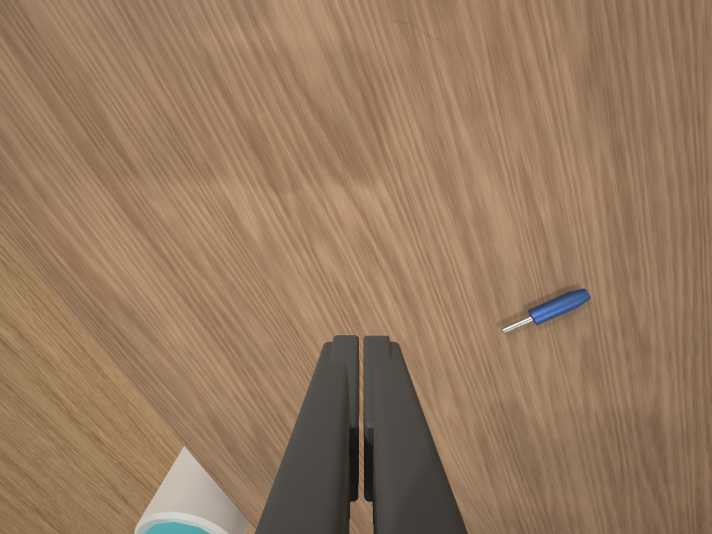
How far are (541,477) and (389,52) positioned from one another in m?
0.297

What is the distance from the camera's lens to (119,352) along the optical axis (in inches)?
9.02

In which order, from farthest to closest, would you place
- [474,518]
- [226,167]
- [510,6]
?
[474,518] > [226,167] > [510,6]

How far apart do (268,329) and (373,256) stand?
83 millimetres

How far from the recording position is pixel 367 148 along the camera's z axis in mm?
166

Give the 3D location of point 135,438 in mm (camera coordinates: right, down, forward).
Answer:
(-1098, 856, 1682)

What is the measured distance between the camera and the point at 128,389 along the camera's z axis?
60.98 inches

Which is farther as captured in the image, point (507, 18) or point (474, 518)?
point (474, 518)

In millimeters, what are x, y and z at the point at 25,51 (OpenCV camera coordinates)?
(-156, -101, 159)

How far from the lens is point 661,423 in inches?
8.77

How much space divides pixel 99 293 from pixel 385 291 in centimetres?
17.8

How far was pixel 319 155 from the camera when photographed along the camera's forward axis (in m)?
0.169

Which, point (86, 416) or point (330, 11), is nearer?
point (330, 11)

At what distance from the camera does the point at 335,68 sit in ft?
0.502

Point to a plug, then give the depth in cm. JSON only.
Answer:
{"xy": [551, 309], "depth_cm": 18.5}

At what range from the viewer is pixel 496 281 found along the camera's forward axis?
0.622ft

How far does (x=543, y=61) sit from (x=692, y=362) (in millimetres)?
198

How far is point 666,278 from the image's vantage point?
18.2 centimetres
